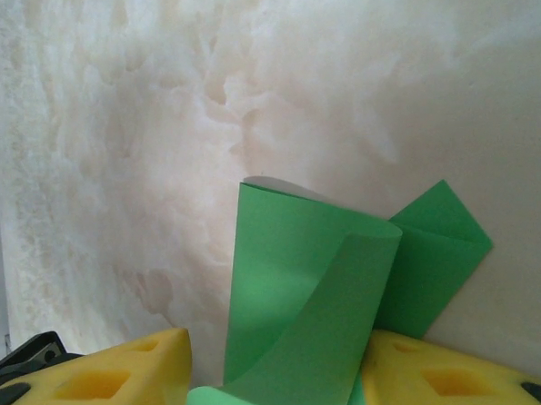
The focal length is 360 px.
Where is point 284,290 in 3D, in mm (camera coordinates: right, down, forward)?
(4, 28, 114)

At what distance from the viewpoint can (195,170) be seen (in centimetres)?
14.9

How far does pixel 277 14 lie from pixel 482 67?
6.3cm

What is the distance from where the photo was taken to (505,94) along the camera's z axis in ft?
0.227

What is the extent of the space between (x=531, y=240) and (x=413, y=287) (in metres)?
0.027

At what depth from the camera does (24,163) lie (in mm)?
389

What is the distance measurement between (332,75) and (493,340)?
7.4 centimetres

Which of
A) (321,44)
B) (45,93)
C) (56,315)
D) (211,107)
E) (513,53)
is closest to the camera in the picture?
(513,53)

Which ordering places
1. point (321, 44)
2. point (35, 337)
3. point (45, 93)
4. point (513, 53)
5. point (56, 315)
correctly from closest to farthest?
1. point (513, 53)
2. point (321, 44)
3. point (35, 337)
4. point (45, 93)
5. point (56, 315)

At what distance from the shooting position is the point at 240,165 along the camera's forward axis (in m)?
0.128

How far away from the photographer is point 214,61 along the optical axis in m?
0.134

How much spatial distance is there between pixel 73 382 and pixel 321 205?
70mm

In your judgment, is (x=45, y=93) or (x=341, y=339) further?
(x=45, y=93)

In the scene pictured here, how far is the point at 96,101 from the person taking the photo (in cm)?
22.1

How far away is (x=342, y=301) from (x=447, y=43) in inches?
2.37

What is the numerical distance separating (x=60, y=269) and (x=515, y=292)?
0.346 metres

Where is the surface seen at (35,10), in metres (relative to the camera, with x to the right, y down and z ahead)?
(-0.196, -0.160, 0.301)

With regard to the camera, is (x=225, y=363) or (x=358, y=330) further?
(x=225, y=363)

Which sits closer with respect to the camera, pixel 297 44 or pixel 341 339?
pixel 341 339

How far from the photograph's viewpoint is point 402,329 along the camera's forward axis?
3.43 inches

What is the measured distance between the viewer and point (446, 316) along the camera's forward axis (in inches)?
3.15

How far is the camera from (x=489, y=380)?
6.4 centimetres

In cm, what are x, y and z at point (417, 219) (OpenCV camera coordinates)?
(3.5, 0.4, 8.3)
